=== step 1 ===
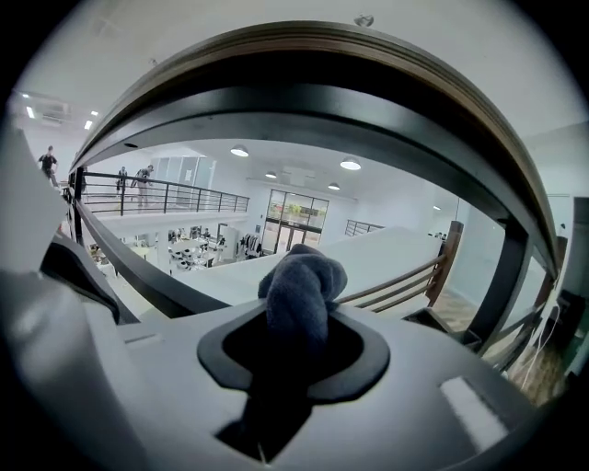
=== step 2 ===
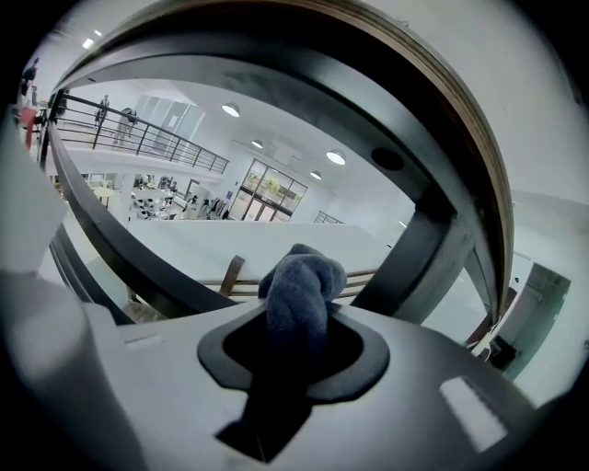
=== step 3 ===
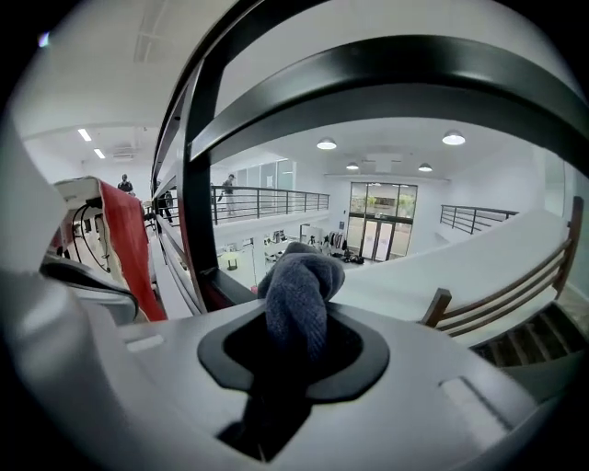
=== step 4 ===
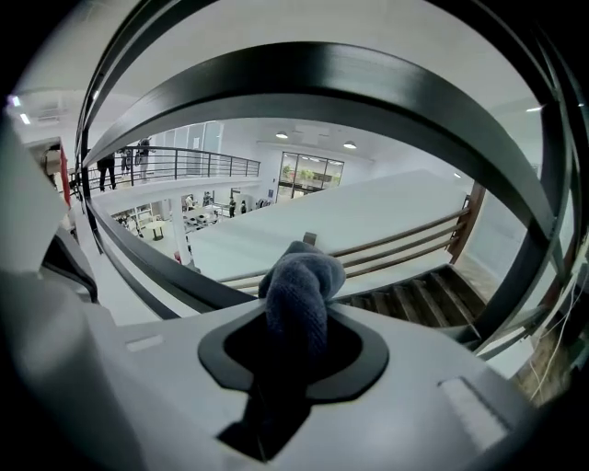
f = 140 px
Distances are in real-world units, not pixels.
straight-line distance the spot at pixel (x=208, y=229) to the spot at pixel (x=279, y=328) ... 2.4m.
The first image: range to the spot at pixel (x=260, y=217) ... 8.0m.
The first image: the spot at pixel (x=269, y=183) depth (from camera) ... 7.2m.
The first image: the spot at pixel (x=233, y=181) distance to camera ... 6.2m.
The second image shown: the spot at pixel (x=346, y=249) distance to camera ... 1.7m.
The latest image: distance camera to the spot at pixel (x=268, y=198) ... 8.0m.
